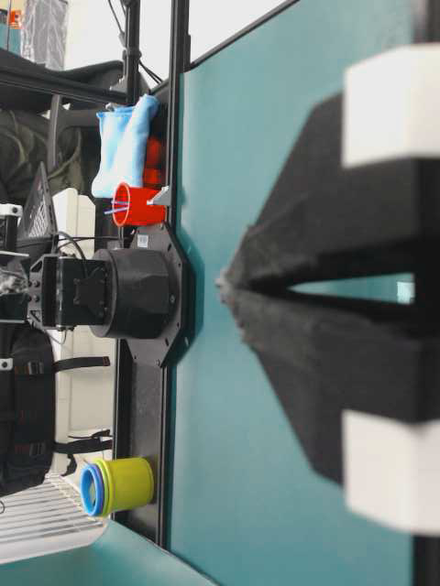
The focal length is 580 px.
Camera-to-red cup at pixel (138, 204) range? ~61.3 cm
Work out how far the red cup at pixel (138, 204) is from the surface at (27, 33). ~301.1 cm
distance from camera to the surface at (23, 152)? ~148.9 cm
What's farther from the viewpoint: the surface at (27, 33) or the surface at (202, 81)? the surface at (27, 33)
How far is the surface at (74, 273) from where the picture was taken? ~52.8 cm
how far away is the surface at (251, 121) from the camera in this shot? ~50.2 cm
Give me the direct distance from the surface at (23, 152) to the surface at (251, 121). ~114.2 cm
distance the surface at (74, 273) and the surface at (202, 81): ~23.2 cm
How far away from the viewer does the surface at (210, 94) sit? ~56.7 cm
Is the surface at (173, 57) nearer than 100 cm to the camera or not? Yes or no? yes
